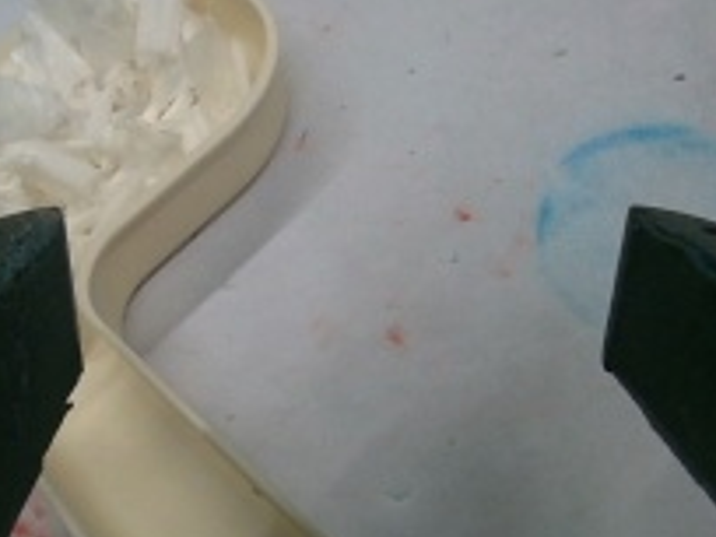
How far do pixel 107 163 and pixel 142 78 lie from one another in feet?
0.077

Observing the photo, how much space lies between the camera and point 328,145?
0.557 ft

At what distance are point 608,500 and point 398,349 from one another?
4.3 centimetres

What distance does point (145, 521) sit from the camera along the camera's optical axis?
0.129 metres

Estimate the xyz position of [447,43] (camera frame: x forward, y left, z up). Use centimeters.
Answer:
(18.0, -2.0, 5.2)

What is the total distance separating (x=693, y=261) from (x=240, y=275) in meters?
0.090

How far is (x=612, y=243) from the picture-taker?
0.144 meters

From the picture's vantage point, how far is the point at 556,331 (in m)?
0.136

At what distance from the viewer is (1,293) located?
0.081 m

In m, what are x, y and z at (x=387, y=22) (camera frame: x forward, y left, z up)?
(0.188, -0.007, 0.059)

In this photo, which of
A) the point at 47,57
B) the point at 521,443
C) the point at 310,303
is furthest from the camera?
the point at 47,57

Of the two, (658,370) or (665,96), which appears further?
(665,96)

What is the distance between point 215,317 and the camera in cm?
15.0

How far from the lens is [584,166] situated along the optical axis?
6.08 inches

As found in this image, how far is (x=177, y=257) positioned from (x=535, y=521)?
0.088m

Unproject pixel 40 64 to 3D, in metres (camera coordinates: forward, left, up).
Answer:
(0.170, 0.072, 0.046)

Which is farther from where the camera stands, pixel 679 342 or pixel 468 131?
pixel 468 131

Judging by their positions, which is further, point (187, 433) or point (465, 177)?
point (465, 177)

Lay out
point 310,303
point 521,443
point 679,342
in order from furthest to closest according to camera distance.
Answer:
point 310,303, point 521,443, point 679,342

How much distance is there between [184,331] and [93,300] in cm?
1.9

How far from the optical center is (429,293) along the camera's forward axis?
0.145 meters

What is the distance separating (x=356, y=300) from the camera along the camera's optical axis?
5.78 inches

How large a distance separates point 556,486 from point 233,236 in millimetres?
81
